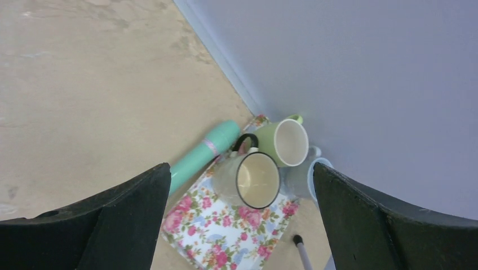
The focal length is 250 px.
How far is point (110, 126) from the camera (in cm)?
35.3
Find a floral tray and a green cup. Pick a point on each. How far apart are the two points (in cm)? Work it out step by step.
Floral tray: pixel (223, 235), depth ≈ 43.3 cm
Green cup: pixel (283, 137), depth ≈ 45.4 cm
Difference across the image ≈ 20.6 cm
Depth difference = 45.4 - 43.3 = 2.1 cm
Straight-line distance = √(difference across the image² + depth difference²) = √(20.6² + 2.1²) = 20.7 cm
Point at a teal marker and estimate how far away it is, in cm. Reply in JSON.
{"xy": [221, 137], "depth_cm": 41.2}
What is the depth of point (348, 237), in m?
0.100
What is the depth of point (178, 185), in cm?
37.2
